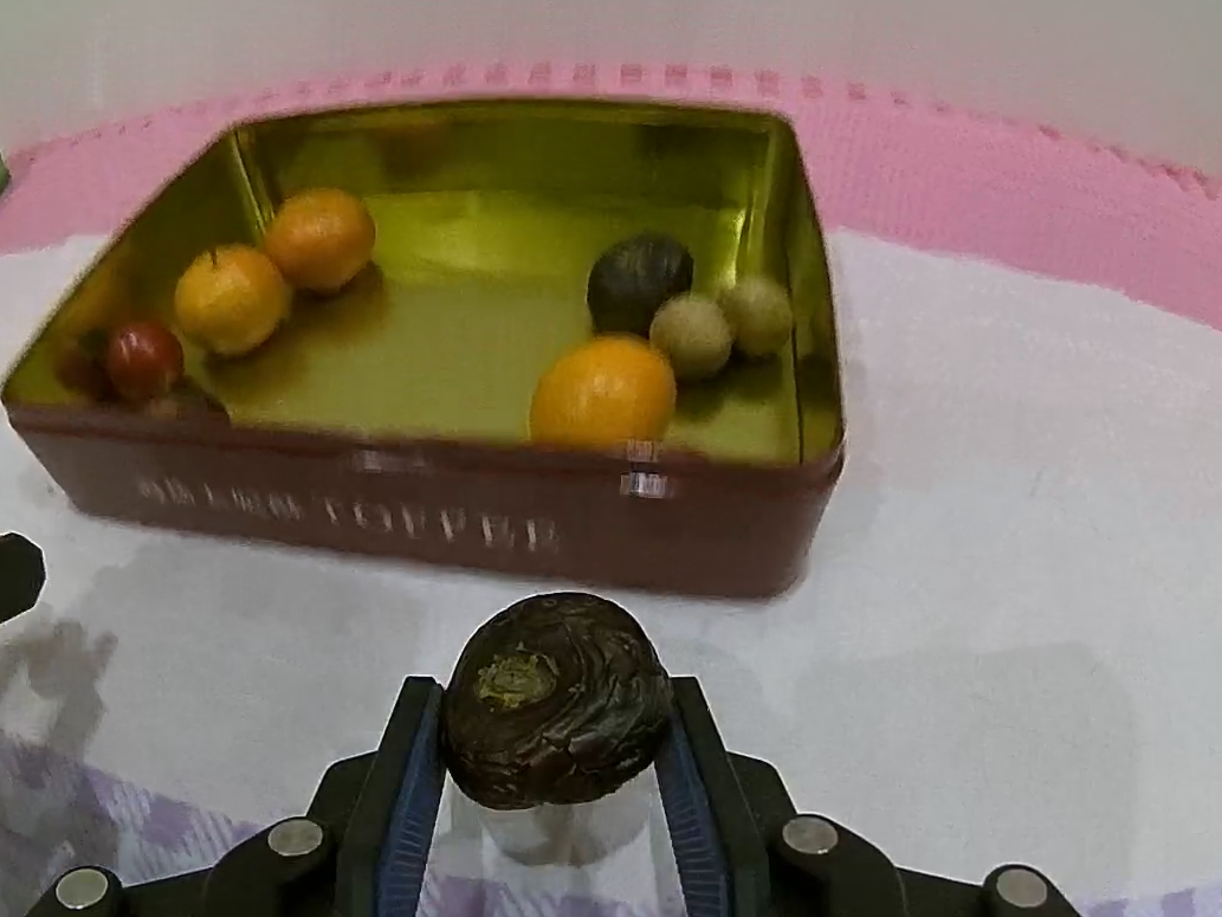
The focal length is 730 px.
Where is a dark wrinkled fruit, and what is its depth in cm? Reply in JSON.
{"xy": [558, 719], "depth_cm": 10.2}
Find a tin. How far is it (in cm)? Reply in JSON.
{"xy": [435, 525], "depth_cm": 17.1}
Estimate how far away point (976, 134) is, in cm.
31.1
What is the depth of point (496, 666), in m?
0.11
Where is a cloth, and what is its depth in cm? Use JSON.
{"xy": [1087, 690], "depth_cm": 15.1}
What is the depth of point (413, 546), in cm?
18.0
